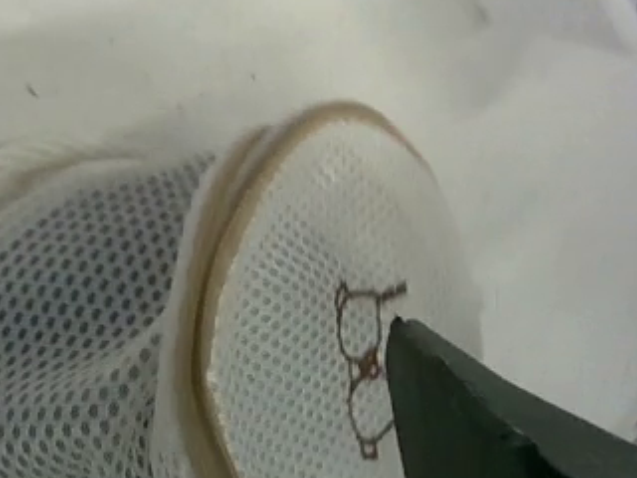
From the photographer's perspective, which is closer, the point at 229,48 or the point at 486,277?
the point at 229,48

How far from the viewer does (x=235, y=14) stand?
0.328 m

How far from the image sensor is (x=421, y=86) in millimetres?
430

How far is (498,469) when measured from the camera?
9.1 centimetres

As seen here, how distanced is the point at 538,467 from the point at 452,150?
1.276 ft

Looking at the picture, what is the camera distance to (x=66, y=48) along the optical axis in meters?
0.272

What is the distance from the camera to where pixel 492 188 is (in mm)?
496

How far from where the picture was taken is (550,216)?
0.556 m

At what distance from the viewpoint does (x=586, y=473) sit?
78mm

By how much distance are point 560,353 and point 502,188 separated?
155 mm

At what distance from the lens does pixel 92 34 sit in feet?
0.915

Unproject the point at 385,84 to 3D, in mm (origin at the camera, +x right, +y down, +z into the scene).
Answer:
(34, -81, 408)

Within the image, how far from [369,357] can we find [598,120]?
0.443 meters

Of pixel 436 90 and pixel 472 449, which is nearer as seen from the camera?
pixel 472 449

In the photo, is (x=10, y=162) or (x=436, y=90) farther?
(x=436, y=90)

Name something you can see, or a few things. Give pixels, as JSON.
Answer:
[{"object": "bag", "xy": [192, 389]}]

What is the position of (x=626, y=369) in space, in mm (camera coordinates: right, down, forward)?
(256, 108, 683)
